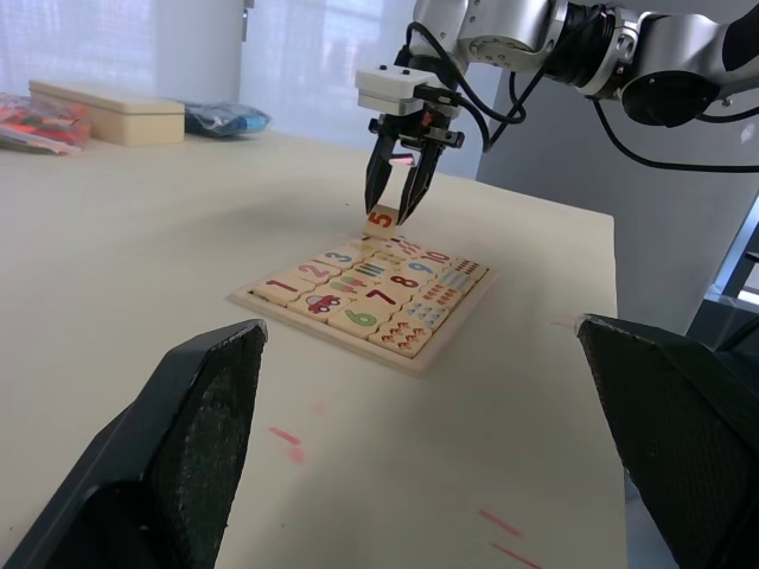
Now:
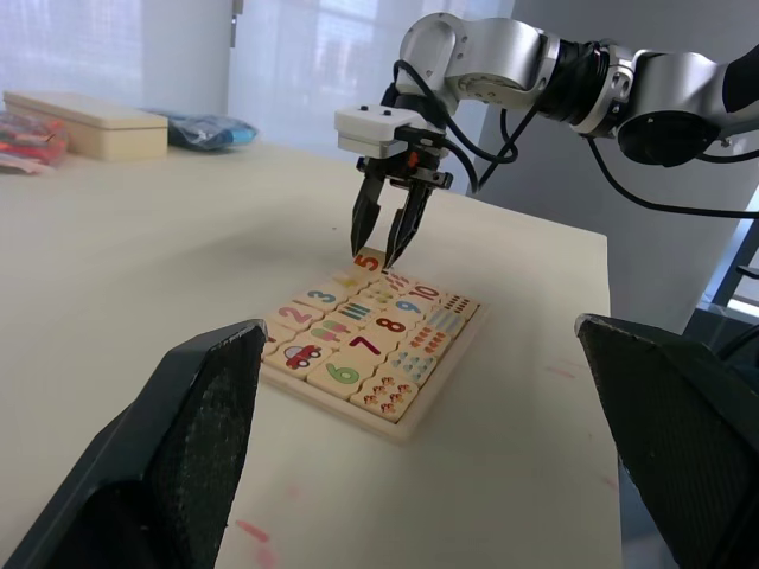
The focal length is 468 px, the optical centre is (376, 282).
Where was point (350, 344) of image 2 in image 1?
[367, 295]
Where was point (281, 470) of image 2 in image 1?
[307, 391]
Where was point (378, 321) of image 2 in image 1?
[393, 278]
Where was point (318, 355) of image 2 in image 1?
[337, 303]
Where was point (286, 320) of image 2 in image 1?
[306, 275]
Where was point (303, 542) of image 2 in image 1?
[330, 445]
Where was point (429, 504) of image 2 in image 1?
[445, 422]
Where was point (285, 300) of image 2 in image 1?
[303, 259]
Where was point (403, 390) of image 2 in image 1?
[418, 332]
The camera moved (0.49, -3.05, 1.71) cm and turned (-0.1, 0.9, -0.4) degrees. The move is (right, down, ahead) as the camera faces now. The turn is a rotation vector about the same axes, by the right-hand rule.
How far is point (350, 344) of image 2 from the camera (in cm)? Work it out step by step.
In image 1: (367, 295)
Lens distortion: small
With the camera's turn undone = (367, 295) rotated by (0.1, -0.9, 0.4) degrees = (360, 294)
Disparity in y = 294 - 344 = -50 px
Pixels from centre = 294 - 282 = 12 px
Depth = (focal length * move down - pixels from centre * move ahead) / disparity = (468 * (-3.05) - 12 * 1.71) / (-50) = (-1427.4 - 20.52) / (-50) = -1447.92 / (-50) = 29.0 cm
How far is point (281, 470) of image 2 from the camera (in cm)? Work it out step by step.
In image 1: (307, 391)
Lens distortion: small
With the camera's turn undone = (307, 391) rotated by (0.1, -0.9, 0.4) degrees = (299, 390)
Disparity in y = 390 - 470 = -80 px
Pixels from centre = 390 - 282 = 108 px
Depth = (focal length * move down - pixels from centre * move ahead) / disparity = (468 * (-3.05) - 108 * 1.71) / (-80) = (-1427.4 - 184.68) / (-80) = -1612.08 / (-80) = 20.2 cm
